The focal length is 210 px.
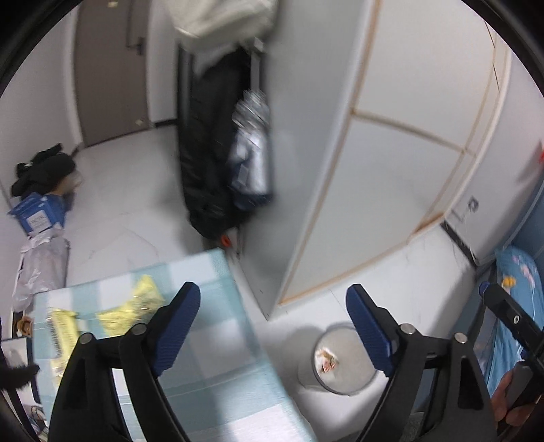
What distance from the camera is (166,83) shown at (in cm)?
146.1

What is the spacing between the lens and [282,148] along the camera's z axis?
354 mm

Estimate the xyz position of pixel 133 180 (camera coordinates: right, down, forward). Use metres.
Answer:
(-0.886, -0.332, 1.102)

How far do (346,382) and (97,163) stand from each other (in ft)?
6.769

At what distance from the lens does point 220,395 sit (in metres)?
0.201

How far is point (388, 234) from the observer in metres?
0.672

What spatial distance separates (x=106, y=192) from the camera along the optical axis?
993mm

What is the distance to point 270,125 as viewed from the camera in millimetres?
355

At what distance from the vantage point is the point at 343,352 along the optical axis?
56.7cm

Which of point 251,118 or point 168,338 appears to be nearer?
point 168,338

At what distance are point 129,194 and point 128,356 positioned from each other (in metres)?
1.258

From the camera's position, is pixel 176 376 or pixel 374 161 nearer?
pixel 176 376

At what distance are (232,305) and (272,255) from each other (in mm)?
236

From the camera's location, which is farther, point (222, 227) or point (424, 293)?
point (424, 293)

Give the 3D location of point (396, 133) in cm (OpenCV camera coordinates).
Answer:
(21.5, -17.1, 28.6)

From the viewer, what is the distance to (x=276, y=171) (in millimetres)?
389

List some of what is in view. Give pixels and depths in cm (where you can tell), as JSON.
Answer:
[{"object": "wrapper", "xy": [325, 359], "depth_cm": 58.5}, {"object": "pale blue checked cloth", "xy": [211, 360], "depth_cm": 23.2}, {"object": "blue box", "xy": [39, 213]}, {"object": "round white bin", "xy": [354, 377], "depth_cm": 48.1}, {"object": "silver bag", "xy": [41, 269]}]

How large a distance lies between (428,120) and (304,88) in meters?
0.283
